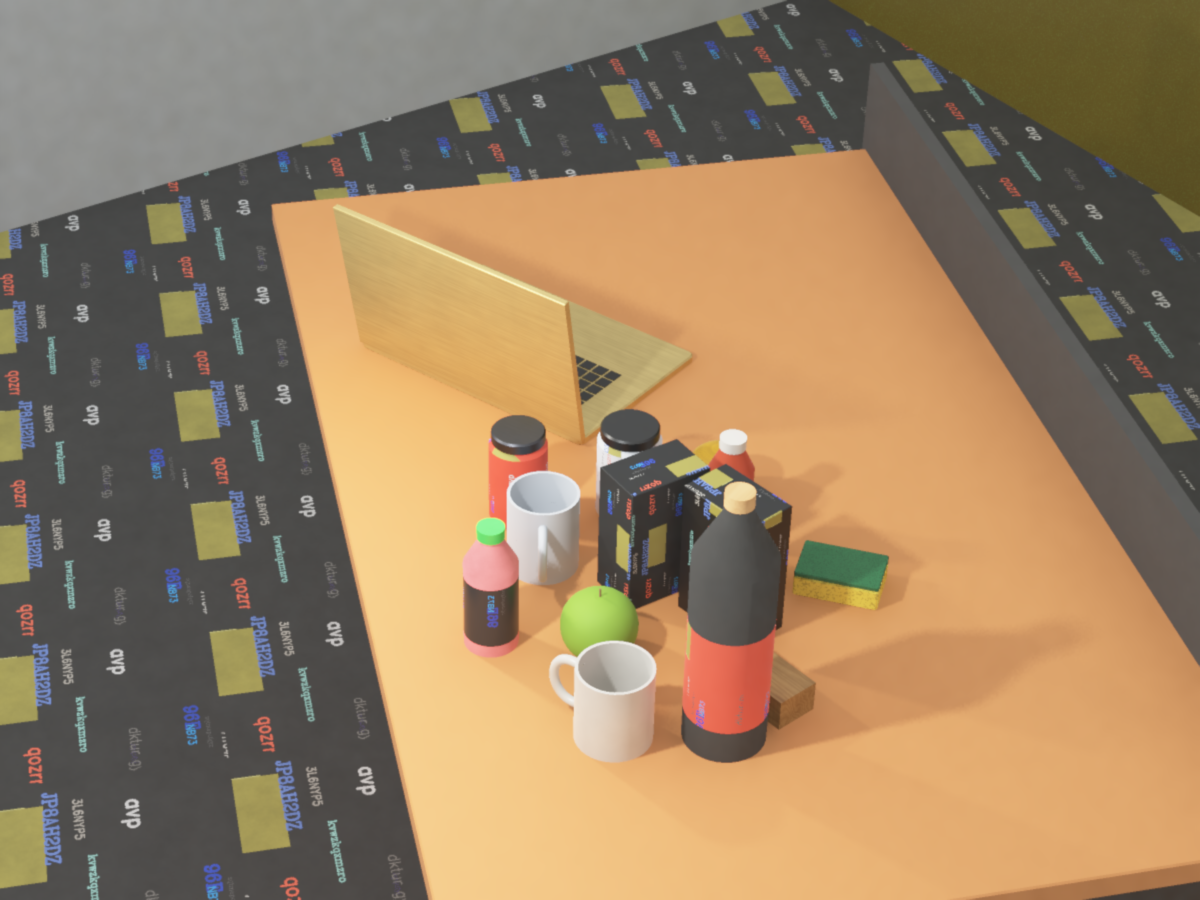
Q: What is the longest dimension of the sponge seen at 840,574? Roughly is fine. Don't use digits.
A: ten centimetres
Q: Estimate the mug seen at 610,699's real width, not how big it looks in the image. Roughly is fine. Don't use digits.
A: nine centimetres
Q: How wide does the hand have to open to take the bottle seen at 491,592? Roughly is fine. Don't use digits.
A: six centimetres
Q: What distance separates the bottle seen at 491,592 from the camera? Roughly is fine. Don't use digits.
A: two hundred fifty-two centimetres
